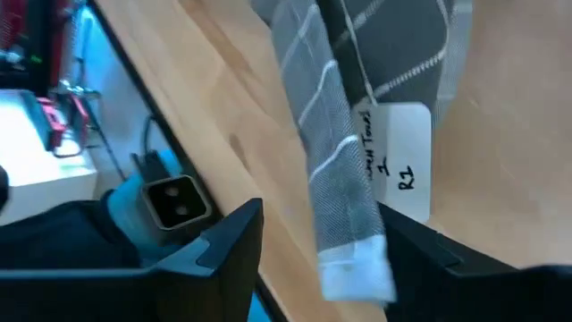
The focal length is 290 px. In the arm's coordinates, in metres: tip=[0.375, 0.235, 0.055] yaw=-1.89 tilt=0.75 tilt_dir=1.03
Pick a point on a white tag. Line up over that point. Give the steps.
White tag: pixel (391, 173)
Going straight down, the gripper lands at: (382, 179)
Offset right in the image ≈ 0.009 m
Offset up in the image ≈ 0.007 m
Image right, in the arm's axes = (cos(yaw), sin(yaw)) = (cos(-1.89), sin(-1.89)) = (-0.314, -0.949)
Image up, in the arm's axes = (-sin(yaw), cos(yaw)) = (0.949, -0.314)
Move = offset right * image right + offset up * image up = 0.009 * (-0.314, -0.949) + 0.007 * (0.949, -0.314) = (0.004, -0.011) m
Goal = tip + move = (0.375, 0.235) + (0.004, -0.011) = (0.379, 0.224) m
Distance to move = sqrt(0.004^2 + (-0.011)^2) = 0.012 m
Lined up to begin with (within 0.02 m)? 0.012 < 0.02, so yes
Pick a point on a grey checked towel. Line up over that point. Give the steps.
Grey checked towel: pixel (360, 53)
Going straight down, the gripper lands at: (382, 179)
Offset right in the image ≈ -0.004 m
Offset up in the image ≈ 0.061 m
Image right, in the arm's axes = (cos(yaw), sin(yaw)) = (cos(-1.89), sin(-1.89)) = (-0.314, -0.949)
Image up, in the arm's axes = (-sin(yaw), cos(yaw)) = (0.949, -0.314)
Move = offset right * image right + offset up * image up = -0.004 * (-0.314, -0.949) + 0.061 * (0.949, -0.314) = (0.059, -0.015) m
Goal = tip + move = (0.375, 0.235) + (0.059, -0.015) = (0.434, 0.220) m
Distance to move = sqrt(0.059^2 + (-0.015)^2) = 0.061 m
Lined up to begin with (within 0.02 m)? 0.061 >= 0.02, so no
